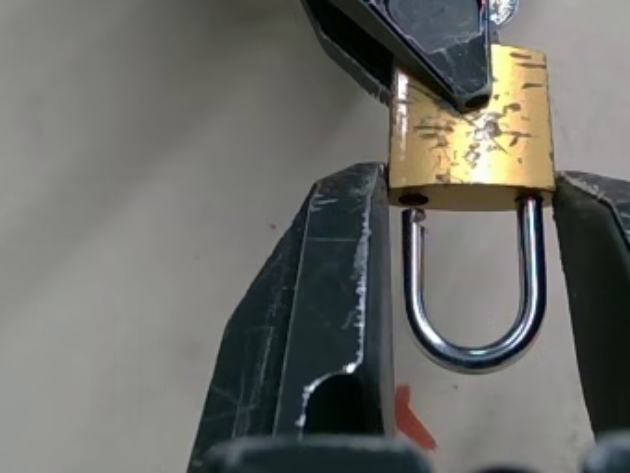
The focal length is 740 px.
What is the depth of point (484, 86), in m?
0.102
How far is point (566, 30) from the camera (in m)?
0.235
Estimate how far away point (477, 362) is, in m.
0.094
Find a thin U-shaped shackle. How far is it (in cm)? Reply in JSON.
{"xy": [488, 358], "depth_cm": 9.4}
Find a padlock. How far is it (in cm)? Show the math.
Pixel: (484, 160)
Endpoints: (472, 112), (472, 371)
Apparent size = 371 - 112 = 259 px
Actual size ≈ 3.5 cm
Depth = focal length × actual size / apparent size = 740 × 3.5 / 259 = 10.0 cm
